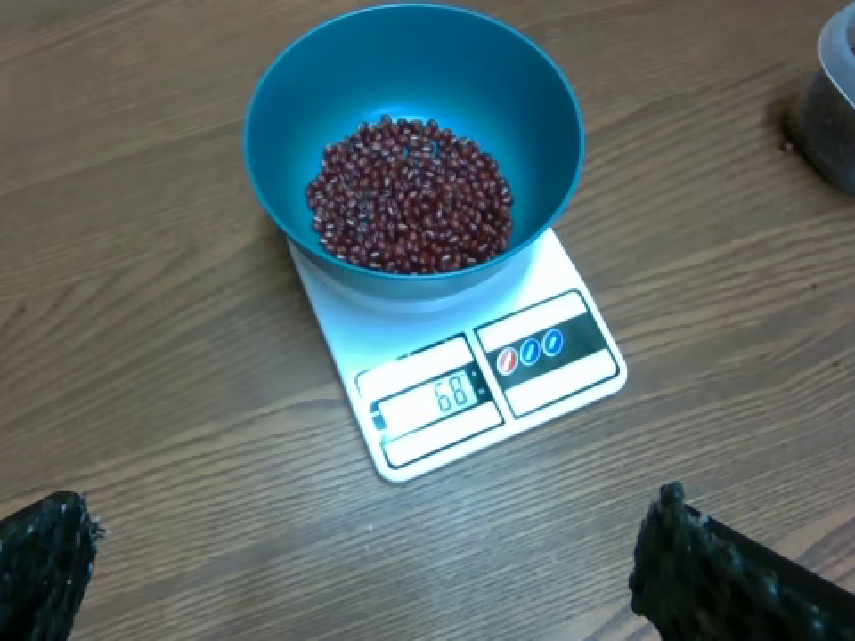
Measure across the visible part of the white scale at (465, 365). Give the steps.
Real size ≈ 15.0 cm
Edge pixels: (337, 367), (575, 271)
Size in the image = √((575 − 337)² + (367 − 271)²) = 257 px
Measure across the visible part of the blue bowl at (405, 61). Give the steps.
Real size ≈ 16.5 cm
Edge pixels: (294, 242), (531, 42)
Size in the image = √((531 − 294)² + (242 − 42)²) = 310 px
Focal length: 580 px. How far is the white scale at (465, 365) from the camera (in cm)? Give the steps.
Distance from the camera = focal length × real size / size in the image = 580 × 15.0 / 257 = 33.9 cm
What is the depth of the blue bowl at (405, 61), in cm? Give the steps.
Distance from the camera = focal length × real size / size in the image = 580 × 16.5 / 310 = 30.9 cm
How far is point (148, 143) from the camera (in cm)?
41.3
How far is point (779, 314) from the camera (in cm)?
35.2
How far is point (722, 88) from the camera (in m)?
0.420
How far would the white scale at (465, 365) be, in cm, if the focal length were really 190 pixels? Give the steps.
Distance from the camera = focal length × real size / size in the image = 190 × 15.0 / 257 = 11.1 cm
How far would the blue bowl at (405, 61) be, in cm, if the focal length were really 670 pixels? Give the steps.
Distance from the camera = focal length × real size / size in the image = 670 × 16.5 / 310 = 35.7 cm
